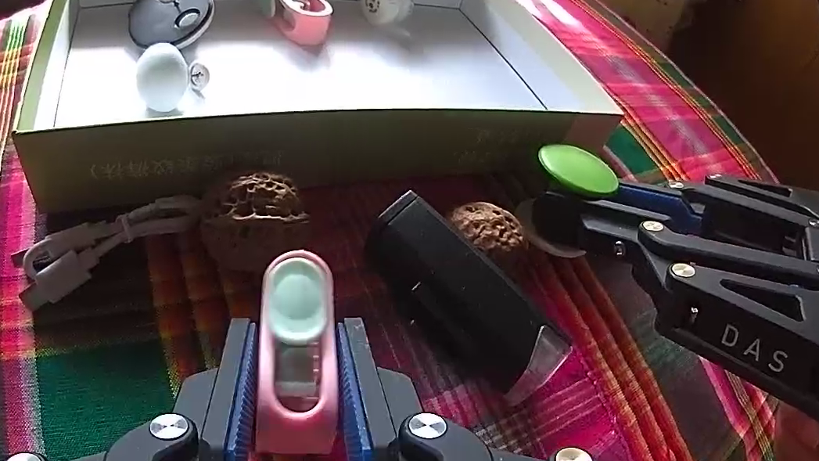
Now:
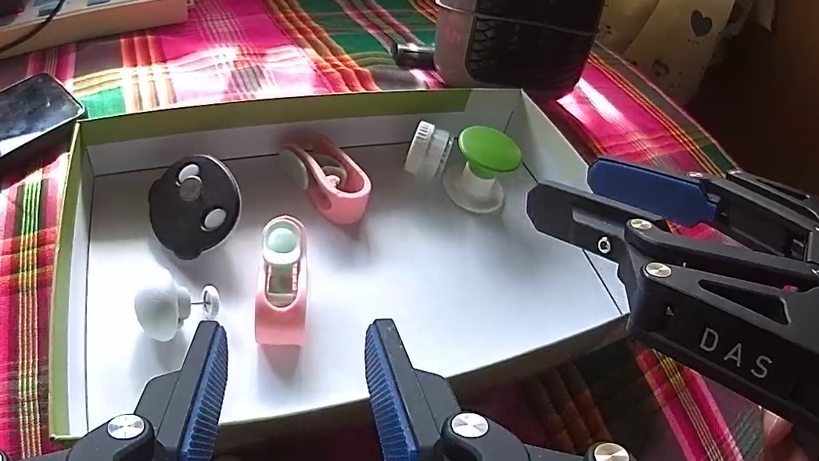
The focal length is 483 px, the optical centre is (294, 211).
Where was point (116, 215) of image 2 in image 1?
[97, 31]
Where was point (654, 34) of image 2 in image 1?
out of view
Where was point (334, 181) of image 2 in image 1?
[299, 5]
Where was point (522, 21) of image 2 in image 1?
out of view
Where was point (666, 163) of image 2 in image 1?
[621, 63]
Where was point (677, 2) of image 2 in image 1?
out of view
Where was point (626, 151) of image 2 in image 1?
[581, 45]
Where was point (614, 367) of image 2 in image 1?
hidden
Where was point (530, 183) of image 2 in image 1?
[484, 43]
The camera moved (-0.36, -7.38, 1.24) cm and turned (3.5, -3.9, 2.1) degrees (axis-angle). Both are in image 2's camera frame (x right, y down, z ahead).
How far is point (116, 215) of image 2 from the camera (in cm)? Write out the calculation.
In image 1: (97, 31)
Lens distortion: too large to triangulate
Depth by eye ≈ 21.1 cm
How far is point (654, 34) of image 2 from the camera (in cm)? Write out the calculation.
In image 1: out of view, so can't triangulate
Depth by eye ≈ 62.7 cm
